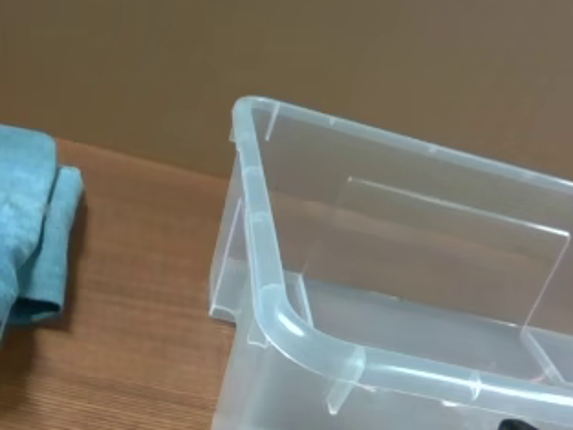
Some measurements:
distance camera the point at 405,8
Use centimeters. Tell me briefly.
The range from the camera to the point at 405,8 is 56.5 centimeters.
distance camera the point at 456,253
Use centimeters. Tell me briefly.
The range from the camera to the point at 456,253 is 49.9 centimeters.
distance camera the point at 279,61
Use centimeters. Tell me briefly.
The range from the camera to the point at 279,61 is 57.6 centimeters.
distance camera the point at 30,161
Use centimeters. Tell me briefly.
The range from the camera to the point at 30,161 is 43.5 centimeters.
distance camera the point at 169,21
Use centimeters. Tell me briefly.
The range from the camera to the point at 169,21 is 54.7 centimeters.
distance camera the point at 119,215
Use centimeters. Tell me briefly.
The range from the camera to the point at 119,215 is 49.7 centimeters.
